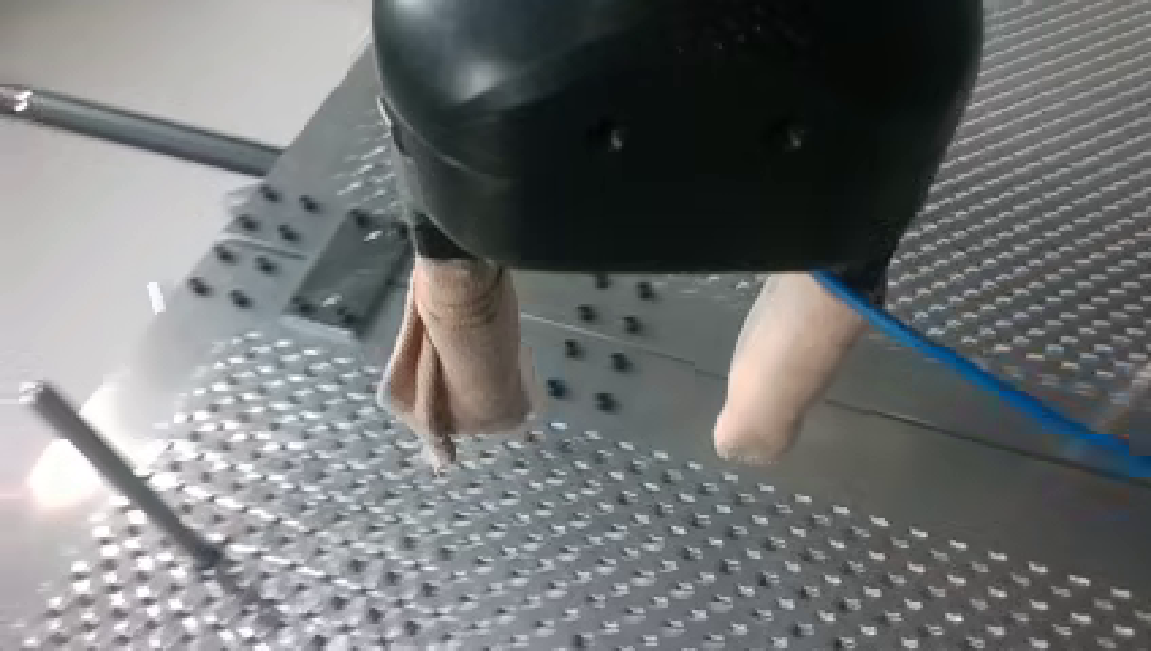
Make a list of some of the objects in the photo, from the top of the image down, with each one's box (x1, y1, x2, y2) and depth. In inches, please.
metal rod: [0, 84, 282, 176], 26.3 in
metal rod: [22, 382, 223, 570], 12.2 in

